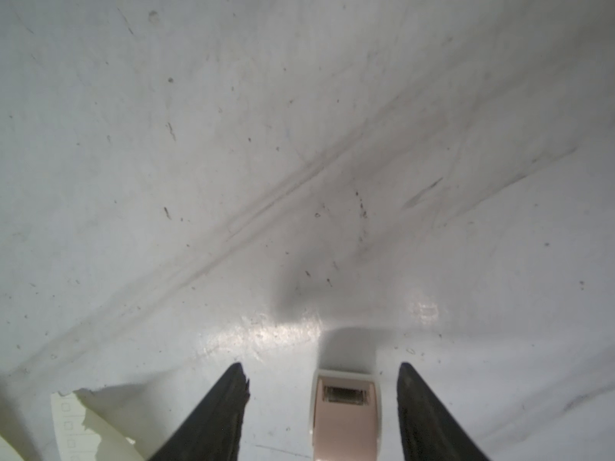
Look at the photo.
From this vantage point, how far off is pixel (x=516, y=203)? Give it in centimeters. around 9.3 cm
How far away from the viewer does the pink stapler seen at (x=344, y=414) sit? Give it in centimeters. around 9.8 cm
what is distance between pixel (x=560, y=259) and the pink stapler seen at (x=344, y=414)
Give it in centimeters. around 10.0 cm
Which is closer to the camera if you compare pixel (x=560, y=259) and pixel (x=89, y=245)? pixel (x=560, y=259)
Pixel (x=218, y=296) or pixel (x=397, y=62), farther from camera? pixel (x=218, y=296)
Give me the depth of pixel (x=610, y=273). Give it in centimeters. around 9.2 cm
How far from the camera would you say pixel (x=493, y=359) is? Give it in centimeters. around 10.6 cm
